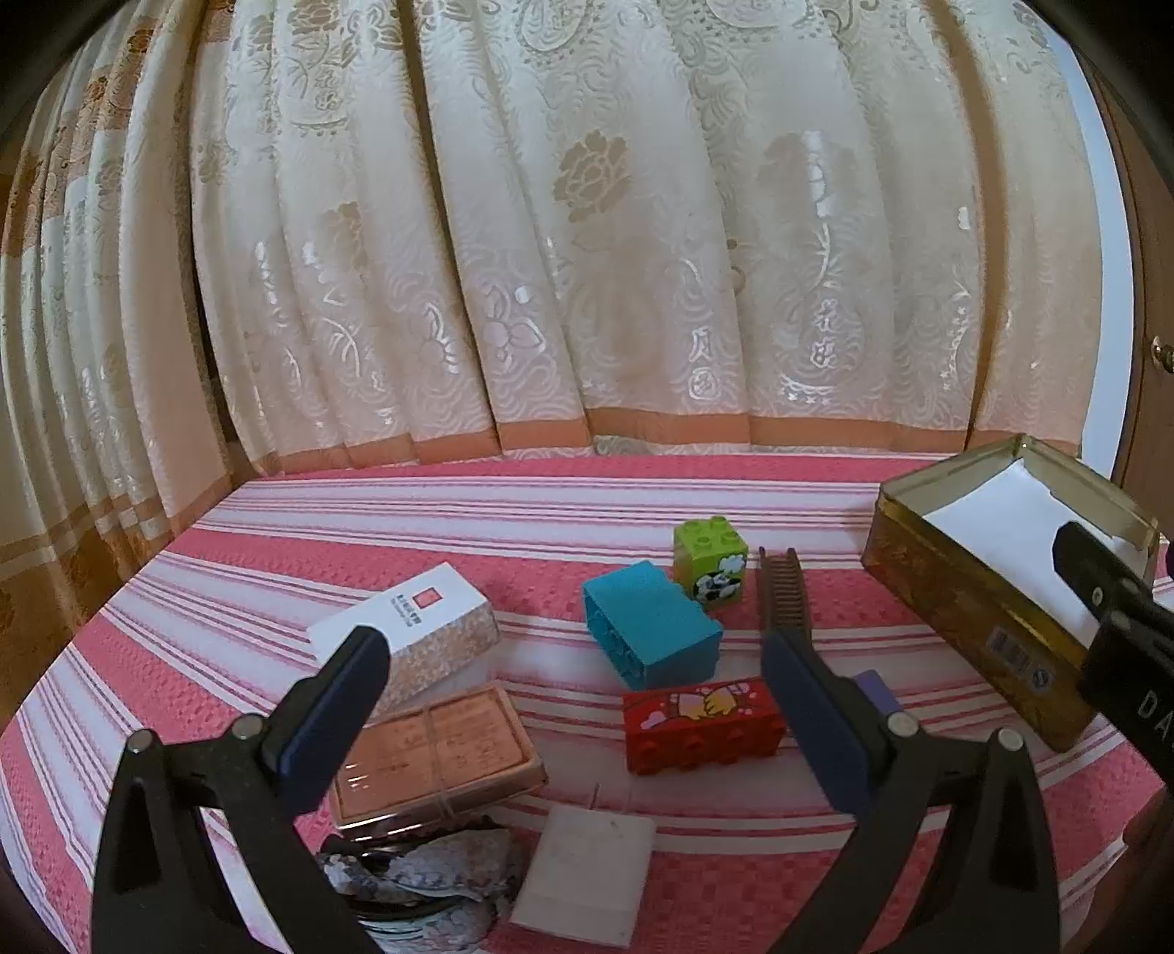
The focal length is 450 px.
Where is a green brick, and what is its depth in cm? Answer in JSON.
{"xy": [711, 541], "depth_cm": 22.0}
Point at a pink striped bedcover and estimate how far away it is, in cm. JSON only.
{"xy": [202, 641], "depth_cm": 23.2}
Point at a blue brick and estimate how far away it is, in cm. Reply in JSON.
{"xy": [654, 634], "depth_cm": 18.2}
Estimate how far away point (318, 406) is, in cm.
44.7
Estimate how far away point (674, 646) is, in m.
0.174
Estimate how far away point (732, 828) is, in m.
0.124
